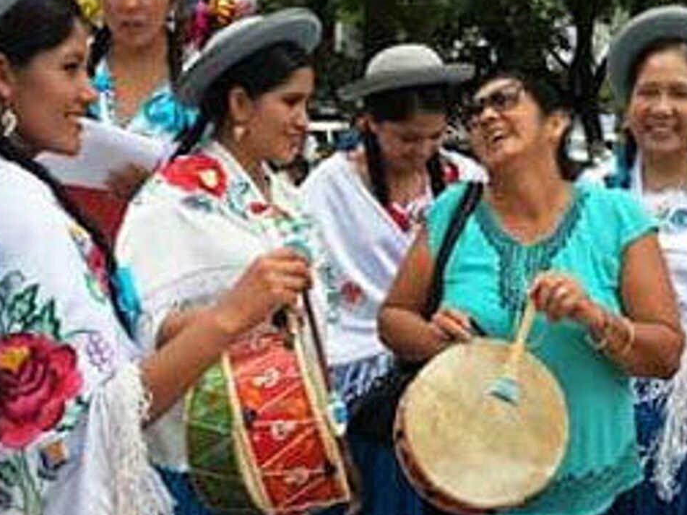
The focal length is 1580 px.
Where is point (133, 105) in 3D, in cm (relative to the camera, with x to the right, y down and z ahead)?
(-56, -40, 421)

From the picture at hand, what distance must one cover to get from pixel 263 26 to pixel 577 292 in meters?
0.86

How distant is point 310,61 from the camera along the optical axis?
3.52 metres

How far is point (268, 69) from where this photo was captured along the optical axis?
334 centimetres

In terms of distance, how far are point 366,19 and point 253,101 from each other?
15944 mm

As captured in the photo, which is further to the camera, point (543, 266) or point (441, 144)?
point (441, 144)

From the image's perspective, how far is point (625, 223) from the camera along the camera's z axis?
10.9 ft

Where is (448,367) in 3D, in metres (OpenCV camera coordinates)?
(0.20, 0.21, 3.05)

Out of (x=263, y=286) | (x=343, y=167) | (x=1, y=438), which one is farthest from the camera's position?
(x=343, y=167)

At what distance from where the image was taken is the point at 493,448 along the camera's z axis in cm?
301

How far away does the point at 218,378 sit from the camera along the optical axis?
9.87 ft

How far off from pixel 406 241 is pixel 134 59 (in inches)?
34.4

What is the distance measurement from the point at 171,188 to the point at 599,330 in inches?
36.1

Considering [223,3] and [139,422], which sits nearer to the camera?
[139,422]

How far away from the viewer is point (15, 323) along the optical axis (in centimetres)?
225

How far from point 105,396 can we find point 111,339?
9cm

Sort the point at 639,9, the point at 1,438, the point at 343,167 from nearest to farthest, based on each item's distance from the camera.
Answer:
1. the point at 1,438
2. the point at 343,167
3. the point at 639,9

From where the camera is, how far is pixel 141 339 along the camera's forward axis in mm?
2583

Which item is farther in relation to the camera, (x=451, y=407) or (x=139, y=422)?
(x=451, y=407)

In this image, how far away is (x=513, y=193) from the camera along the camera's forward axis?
3362 millimetres

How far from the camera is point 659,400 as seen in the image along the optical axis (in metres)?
3.77

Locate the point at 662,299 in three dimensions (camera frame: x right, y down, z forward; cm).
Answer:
(67, 9, 328)

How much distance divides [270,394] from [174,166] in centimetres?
59
